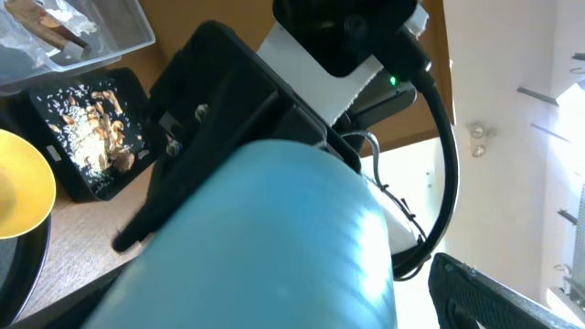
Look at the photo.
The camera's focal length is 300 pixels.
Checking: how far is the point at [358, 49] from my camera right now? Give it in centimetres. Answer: 12 centimeters
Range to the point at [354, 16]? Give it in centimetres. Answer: 11 centimeters
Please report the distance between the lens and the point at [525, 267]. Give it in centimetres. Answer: 314 centimeters
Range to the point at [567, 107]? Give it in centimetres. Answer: 186 centimeters
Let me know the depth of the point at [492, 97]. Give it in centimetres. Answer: 257 centimeters
